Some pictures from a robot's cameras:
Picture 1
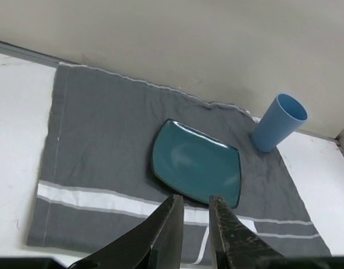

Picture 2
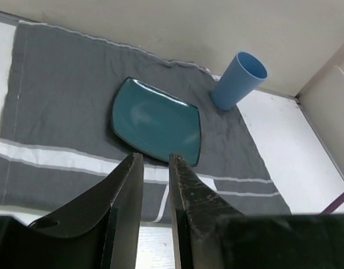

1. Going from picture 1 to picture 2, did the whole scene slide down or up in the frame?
up
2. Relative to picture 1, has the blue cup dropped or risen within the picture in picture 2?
risen
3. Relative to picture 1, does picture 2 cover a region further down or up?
down
